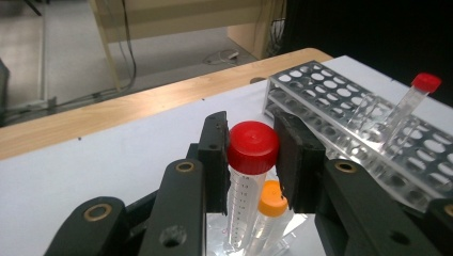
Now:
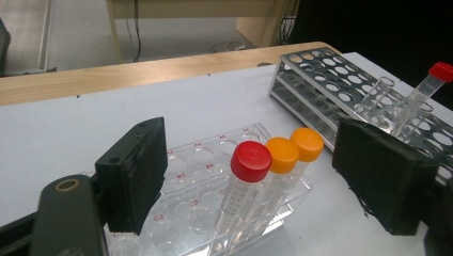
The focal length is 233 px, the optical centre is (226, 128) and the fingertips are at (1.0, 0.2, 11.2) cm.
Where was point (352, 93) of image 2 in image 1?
[341, 108]
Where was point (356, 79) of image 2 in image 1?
[345, 92]
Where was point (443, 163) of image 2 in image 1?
[437, 173]
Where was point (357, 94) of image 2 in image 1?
[347, 108]
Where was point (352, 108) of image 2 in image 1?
[342, 124]
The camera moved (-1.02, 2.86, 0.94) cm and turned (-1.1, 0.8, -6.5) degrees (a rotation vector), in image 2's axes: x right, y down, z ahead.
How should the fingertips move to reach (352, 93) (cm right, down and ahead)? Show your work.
Match in image 1: (341, 108)
Lens distortion: small
Without the rotation = (341, 108) rotated by (1.1, -0.8, 6.5) degrees = (339, 117)
Parallax in y = 117 − 93 = 24 px
Pixels from centre = 117 − 128 = -11 px
Depth = (focal length × move down − pixels from centre × move ahead) ÷ parallax = (233 × 2.86 − (-11) × 0.94) ÷ 24 = (666.38 − (-10.34)) ÷ 24 = 676.72 ÷ 24 = 28.2 cm
Right of the camera = (x − centre x) × depth ÷ focal length = (352 − 226) × 28.2 ÷ 233 = 15.2 cm
Down from the camera = (y − centre y) × depth ÷ focal length = (93 − 128) × 28.2 ÷ 233 = -4.2 cm
Offset = (right, down, depth) − fingertips = (15.2, -4.2, 28.2) − (1.0, 0.2, 11.2) = (14.2, -4.4, 17.0) cm
Is that point where the fingertips would close? no
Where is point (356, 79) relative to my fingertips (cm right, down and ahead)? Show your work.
Match in image 1: (345, 92)
Lens distortion: small
Without the rotation = (345, 92) rotated by (1.1, -0.8, 6.5) degrees = (345, 101)
Parallax in y = 101 − 79 = 22 px
Pixels from centre = 101 − 128 = -27 px
Depth = (focal length × move down − pixels from centre × move ahead) ÷ parallax = (233 × 2.86 − (-27) × 0.94) ÷ 22 = (666.38 − (-25.38)) ÷ 22 = 691.76 ÷ 22 = 31.4 cm
Right of the camera ≈ 17.7 cm
Down from the camera ≈ -6.7 cm
Offset = (right, down, depth) − fingertips = (17.7, -6.7, 31.4) − (1.0, 0.2, 11.2) = (16.7, -6.9, 20.2) cm
Is that point where the fingertips would close? no
